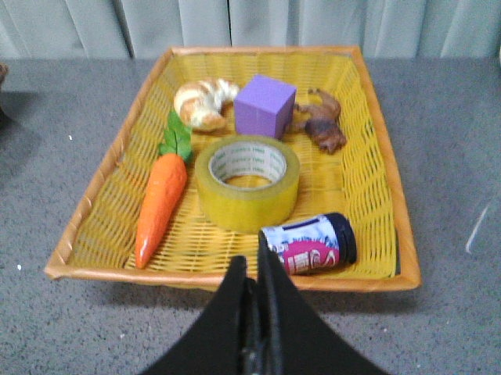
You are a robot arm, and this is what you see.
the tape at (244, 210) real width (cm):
10
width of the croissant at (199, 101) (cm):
6
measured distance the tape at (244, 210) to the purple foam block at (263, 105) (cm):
15
